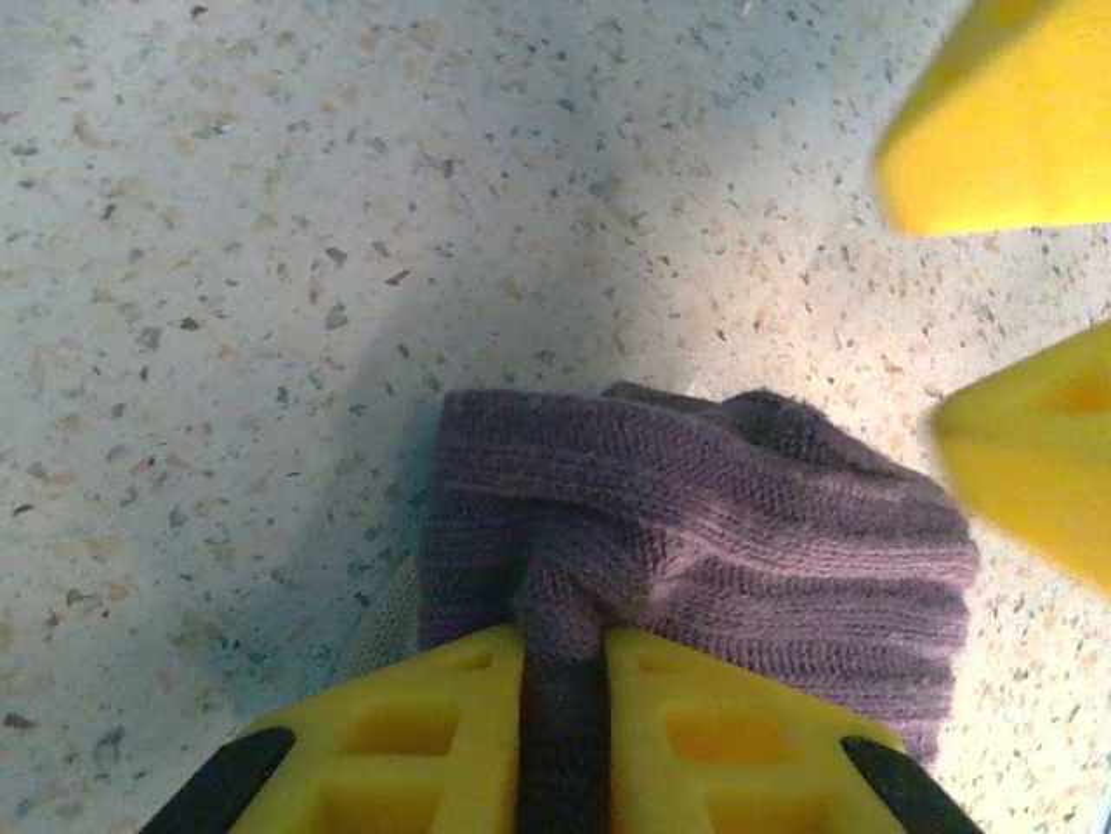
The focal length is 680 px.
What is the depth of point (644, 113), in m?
0.13
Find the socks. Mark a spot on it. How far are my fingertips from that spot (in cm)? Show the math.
Where the fingertips would meet: pixel (564, 664), depth: about 9.3 cm
Socks: pixel (695, 522), depth: about 7.8 cm
Forward = object depth - fingertip depth = 7.8 - 9.3 = -1.5 cm
Right of the fingertips: about 1.5 cm
Down from the fingertips: about -2.2 cm
Distance = sqrt(forward^2 + right^2 + down^2) = sqrt((-1.5)^2 + 1.5^2 + (-2.2)^2) = 3.1 cm
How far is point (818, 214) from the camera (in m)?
0.14
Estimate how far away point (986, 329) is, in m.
0.16
